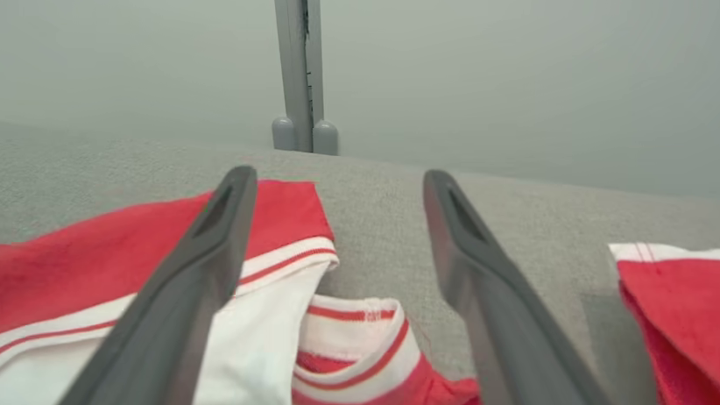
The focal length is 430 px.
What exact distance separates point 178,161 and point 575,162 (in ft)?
1.709

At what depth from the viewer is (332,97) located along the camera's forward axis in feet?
2.121

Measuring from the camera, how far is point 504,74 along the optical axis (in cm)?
56.1

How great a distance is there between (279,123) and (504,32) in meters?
0.357

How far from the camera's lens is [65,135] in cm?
40.7

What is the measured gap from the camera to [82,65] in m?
0.721

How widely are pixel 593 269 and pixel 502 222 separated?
6.2 cm

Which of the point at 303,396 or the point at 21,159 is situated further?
the point at 21,159

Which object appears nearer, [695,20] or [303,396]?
[303,396]

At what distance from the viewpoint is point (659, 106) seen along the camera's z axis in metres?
0.537

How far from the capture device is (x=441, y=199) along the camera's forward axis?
98mm

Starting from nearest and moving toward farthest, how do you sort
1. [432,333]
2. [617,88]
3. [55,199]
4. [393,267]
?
1. [432,333]
2. [393,267]
3. [55,199]
4. [617,88]

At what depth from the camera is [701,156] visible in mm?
560

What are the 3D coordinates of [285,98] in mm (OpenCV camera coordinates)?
(-118, -165, 664)

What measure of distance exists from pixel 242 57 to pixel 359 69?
7.32 inches

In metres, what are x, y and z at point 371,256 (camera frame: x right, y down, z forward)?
(0.007, 0.031, 0.261)

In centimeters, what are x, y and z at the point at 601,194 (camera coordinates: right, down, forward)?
(19.4, -0.7, 35.1)

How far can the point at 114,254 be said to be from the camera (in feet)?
0.646

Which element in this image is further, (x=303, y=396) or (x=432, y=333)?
(x=432, y=333)

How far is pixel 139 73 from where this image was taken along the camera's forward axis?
0.701 m

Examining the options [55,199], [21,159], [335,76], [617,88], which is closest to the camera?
[55,199]

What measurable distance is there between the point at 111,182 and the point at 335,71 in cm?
37.8

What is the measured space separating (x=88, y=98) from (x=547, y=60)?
2.553 ft
